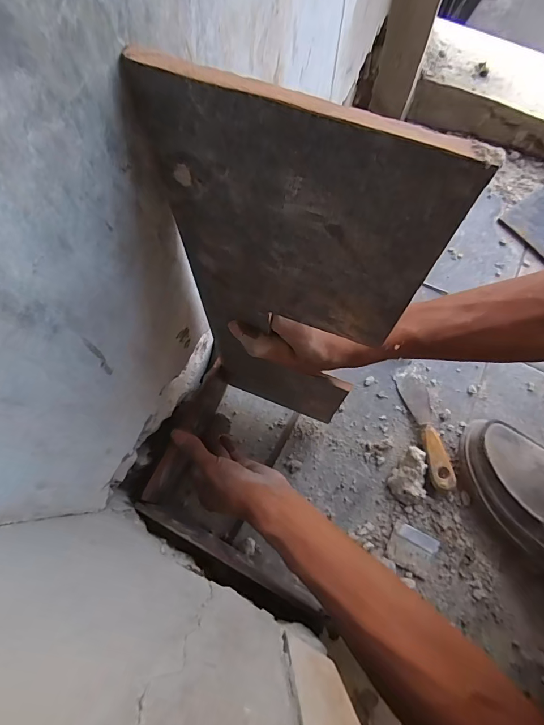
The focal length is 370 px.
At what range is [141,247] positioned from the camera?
8.03 inches

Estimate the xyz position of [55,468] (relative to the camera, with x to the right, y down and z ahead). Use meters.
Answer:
(-0.123, 0.060, 0.213)

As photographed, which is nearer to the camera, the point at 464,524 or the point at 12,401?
the point at 12,401

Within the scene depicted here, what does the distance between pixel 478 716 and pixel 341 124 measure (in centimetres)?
33.9

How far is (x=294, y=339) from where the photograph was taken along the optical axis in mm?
288

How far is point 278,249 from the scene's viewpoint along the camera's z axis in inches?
7.95

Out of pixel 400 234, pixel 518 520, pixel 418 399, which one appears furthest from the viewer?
pixel 418 399

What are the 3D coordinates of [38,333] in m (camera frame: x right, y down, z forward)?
(-0.100, -0.013, 0.160)

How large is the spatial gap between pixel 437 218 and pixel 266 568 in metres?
0.396

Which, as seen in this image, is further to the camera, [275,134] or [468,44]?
[468,44]

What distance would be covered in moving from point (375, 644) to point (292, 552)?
8.6 cm

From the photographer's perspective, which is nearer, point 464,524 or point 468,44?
point 464,524

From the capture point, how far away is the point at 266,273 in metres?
0.226

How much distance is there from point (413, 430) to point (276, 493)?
22.7cm

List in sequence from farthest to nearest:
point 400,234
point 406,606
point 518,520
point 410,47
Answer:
point 410,47, point 518,520, point 406,606, point 400,234

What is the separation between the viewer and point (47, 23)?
0.372 feet

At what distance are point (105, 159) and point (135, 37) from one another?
0.046 m

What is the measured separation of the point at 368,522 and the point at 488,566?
0.142m

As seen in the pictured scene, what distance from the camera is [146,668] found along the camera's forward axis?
13.6cm

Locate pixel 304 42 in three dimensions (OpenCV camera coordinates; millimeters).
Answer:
(27, -257, 296)

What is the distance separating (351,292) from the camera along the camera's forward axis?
8.18 inches

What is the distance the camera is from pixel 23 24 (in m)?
0.107

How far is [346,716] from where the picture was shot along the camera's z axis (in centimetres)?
18.6
